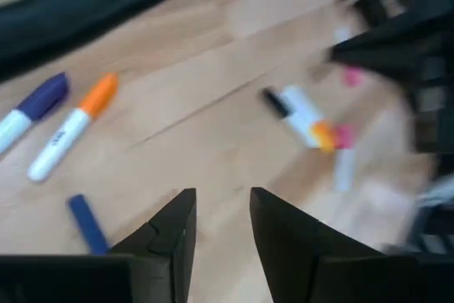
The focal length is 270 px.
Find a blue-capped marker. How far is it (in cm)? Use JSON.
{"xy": [44, 99], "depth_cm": 16.6}
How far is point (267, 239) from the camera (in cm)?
8.6
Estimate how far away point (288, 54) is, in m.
0.320
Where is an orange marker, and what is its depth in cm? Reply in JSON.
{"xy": [99, 97], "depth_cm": 18.3}
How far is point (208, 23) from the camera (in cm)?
26.5
